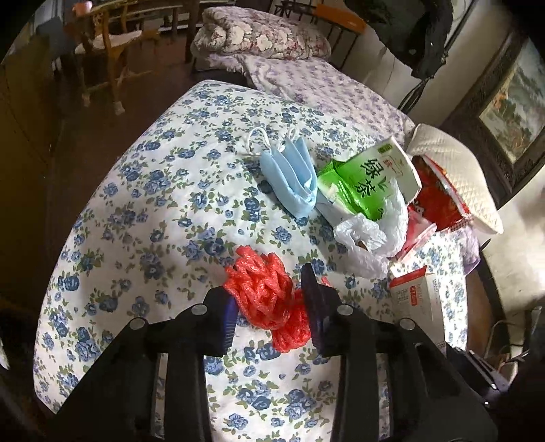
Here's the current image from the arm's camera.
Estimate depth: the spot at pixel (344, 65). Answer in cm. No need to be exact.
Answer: 134 centimeters from the camera.
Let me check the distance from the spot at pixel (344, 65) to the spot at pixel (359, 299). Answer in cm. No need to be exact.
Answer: Just about 185 centimeters.
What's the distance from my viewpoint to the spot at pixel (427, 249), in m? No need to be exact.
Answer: Roughly 0.22 meters from the viewpoint.
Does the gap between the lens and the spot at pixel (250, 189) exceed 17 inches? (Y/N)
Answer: N
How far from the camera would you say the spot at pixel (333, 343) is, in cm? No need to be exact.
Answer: Looks like 7 centimeters.
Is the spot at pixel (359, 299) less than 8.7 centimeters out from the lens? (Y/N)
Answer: N
